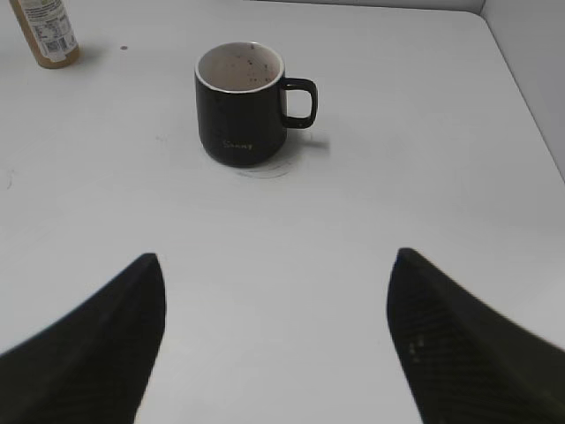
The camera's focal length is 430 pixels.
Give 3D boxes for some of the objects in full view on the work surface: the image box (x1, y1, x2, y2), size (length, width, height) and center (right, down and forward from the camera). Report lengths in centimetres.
black mug: [195, 42, 318, 167]; [10.1, 9.1, 8.8]; [-3.2, -9.6, 41.1] cm

